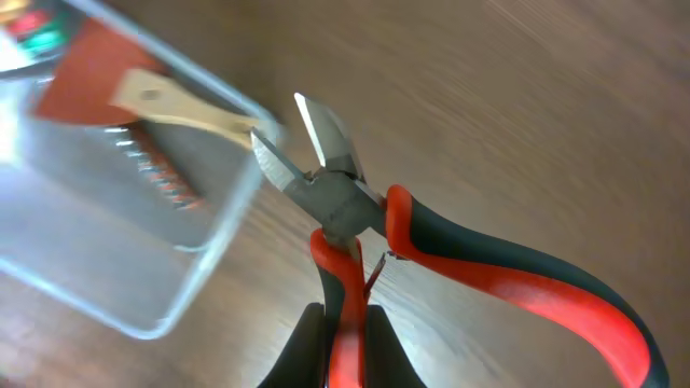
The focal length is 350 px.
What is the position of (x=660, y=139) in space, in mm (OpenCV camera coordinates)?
(286, -48, 311)

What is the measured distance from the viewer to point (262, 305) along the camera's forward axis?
1.141ft

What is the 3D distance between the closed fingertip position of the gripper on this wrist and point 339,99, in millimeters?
248

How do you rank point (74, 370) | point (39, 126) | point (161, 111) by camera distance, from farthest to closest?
point (74, 370), point (39, 126), point (161, 111)

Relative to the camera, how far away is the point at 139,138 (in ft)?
1.058

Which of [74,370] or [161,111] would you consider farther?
[74,370]

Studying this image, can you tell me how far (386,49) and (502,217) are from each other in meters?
0.187

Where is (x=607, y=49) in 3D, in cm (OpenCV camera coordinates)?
(23.0, -12.4, 29.9)

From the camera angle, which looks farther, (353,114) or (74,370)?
(74,370)

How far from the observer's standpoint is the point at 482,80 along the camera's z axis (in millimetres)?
307

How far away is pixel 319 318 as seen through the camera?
0.082 m

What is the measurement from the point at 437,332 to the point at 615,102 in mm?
267

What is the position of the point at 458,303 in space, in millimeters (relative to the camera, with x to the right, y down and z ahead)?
(114, 108, 342)

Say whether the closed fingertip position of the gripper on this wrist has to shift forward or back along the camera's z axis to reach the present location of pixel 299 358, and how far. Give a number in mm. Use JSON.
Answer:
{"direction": "back", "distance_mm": 31}

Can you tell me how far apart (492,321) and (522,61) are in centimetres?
24.5

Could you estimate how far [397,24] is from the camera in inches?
11.84

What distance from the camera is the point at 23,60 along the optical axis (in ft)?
1.022

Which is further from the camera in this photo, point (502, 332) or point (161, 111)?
point (502, 332)

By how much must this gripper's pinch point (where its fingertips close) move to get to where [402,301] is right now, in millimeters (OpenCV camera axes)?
(60, 72, 248)

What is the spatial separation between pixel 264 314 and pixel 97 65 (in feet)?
0.884

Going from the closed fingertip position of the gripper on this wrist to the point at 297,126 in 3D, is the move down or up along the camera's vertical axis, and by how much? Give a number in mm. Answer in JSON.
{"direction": "up", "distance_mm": 95}

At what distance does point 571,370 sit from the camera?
13.79 inches

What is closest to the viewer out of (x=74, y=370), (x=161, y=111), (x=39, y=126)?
(x=161, y=111)

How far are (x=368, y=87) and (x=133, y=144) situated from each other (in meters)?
0.223

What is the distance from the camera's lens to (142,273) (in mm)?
345

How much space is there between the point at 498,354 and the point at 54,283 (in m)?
0.454

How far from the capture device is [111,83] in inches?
11.43
